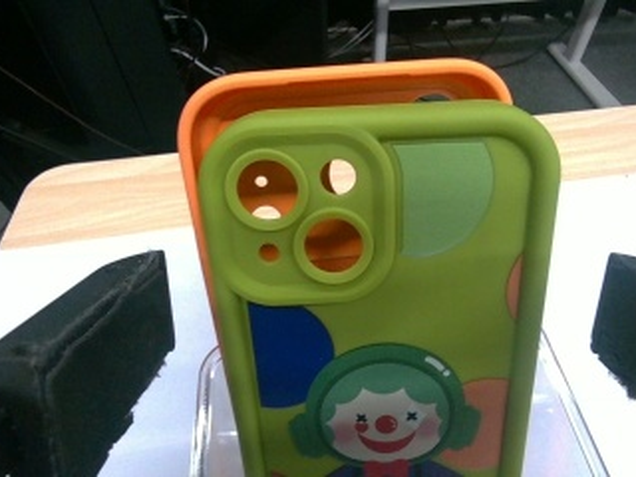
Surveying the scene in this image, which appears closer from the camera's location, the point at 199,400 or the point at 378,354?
the point at 378,354

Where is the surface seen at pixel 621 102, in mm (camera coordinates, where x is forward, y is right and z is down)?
(1413, 1044, -469)

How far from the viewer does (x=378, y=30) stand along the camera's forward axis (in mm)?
1409

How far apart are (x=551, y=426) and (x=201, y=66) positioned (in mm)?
1317

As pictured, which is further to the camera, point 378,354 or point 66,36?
point 66,36

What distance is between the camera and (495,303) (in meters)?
0.09

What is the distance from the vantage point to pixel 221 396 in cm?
19.4

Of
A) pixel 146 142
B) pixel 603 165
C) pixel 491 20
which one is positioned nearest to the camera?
pixel 603 165

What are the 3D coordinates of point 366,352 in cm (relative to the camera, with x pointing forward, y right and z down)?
(9.6, 1.1, 2.5)

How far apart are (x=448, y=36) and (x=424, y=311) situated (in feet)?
6.33

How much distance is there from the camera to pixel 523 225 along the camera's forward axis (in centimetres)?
8.3

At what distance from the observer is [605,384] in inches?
7.24

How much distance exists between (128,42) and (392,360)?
3.749 ft

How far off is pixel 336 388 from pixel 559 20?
2.20 m

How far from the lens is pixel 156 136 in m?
1.21

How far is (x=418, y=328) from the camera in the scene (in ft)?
0.30

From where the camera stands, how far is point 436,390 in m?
0.10

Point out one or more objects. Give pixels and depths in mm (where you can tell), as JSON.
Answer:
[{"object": "green phone case", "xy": [390, 299], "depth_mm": 91}, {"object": "orange case", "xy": [340, 84]}]
